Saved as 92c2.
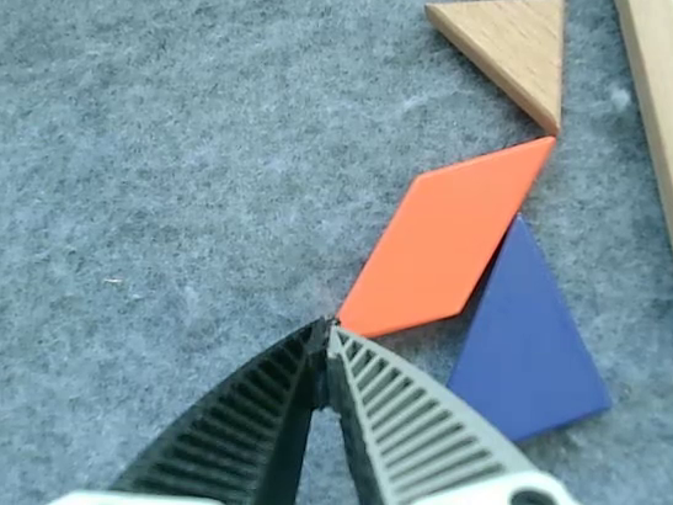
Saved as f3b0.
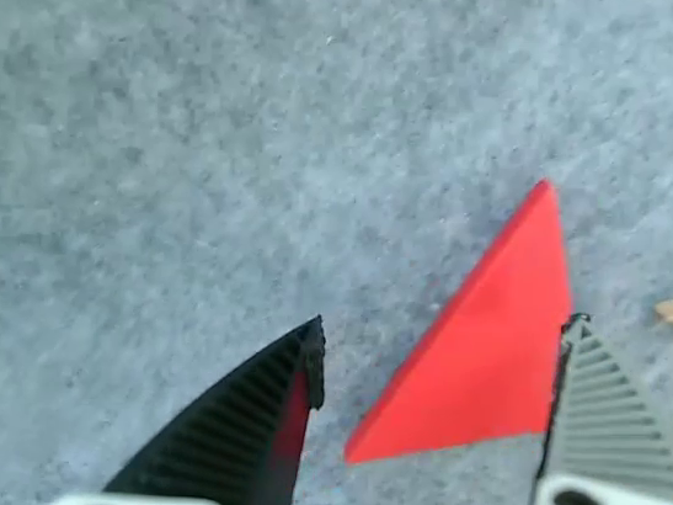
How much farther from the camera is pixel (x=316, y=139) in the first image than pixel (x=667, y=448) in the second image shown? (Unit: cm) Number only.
7.1
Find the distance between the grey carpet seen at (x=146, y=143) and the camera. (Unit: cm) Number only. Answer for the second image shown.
13.5
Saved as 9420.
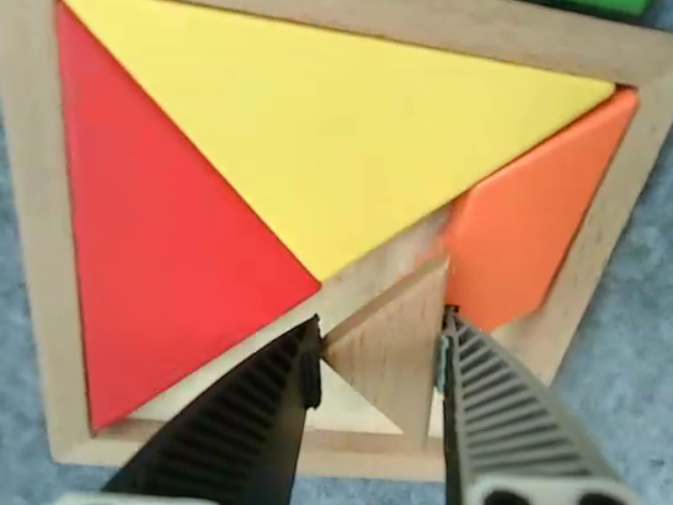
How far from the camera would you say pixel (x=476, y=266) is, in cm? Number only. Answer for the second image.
14.0
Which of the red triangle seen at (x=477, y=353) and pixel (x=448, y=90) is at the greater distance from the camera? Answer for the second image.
red triangle seen at (x=477, y=353)
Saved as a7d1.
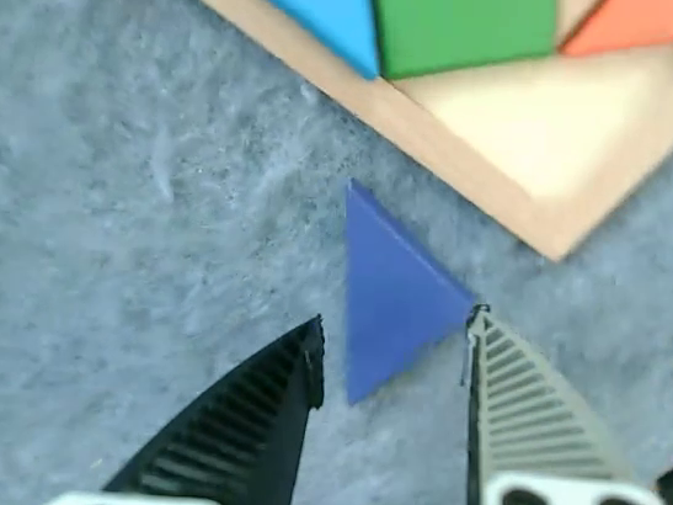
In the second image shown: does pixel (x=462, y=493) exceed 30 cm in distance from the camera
no
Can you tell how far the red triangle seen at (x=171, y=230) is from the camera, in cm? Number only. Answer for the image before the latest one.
10.9
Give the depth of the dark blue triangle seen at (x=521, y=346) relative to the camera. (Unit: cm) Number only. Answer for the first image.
12.4
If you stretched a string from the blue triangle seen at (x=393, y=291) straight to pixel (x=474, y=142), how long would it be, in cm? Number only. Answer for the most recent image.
4.2
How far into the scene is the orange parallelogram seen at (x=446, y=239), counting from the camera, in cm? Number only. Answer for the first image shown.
13.1
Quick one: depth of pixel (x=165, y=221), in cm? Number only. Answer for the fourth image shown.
14.6
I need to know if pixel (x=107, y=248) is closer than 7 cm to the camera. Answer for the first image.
no
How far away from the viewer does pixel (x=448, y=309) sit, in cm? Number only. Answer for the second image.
14.4
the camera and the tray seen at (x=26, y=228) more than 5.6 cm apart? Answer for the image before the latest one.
yes
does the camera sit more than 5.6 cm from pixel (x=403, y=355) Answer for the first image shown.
yes
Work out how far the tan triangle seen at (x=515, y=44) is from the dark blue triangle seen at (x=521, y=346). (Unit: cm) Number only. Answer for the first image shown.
7.3
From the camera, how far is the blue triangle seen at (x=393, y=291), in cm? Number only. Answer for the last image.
14.3
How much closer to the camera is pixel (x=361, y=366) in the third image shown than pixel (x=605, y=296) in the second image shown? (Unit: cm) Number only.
2.4
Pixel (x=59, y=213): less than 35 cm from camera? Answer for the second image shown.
yes
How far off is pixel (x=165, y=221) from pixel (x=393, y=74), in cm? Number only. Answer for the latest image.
7.0
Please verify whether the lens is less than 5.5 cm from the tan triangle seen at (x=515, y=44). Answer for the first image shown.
no
